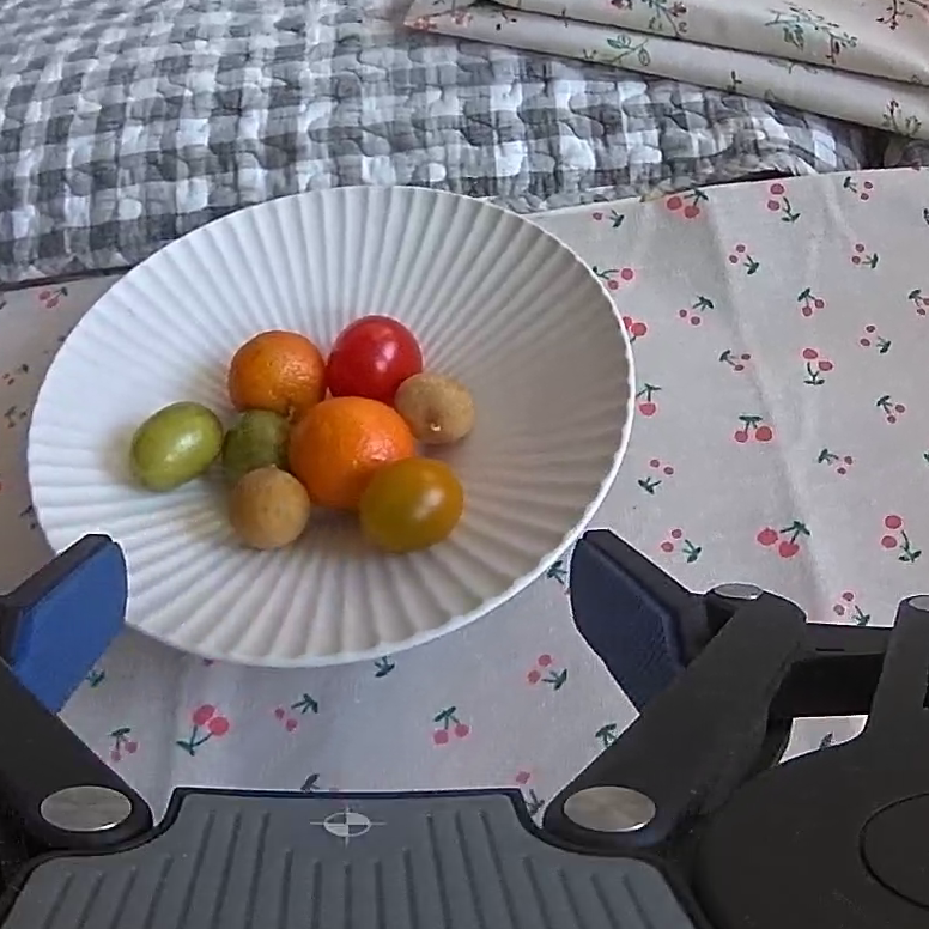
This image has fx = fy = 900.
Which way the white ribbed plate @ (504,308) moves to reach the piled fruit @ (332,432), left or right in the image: left.
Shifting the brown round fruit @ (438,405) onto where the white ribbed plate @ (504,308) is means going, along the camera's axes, 2.8 cm to the right, 3.4 cm up and 3.2 cm forward.
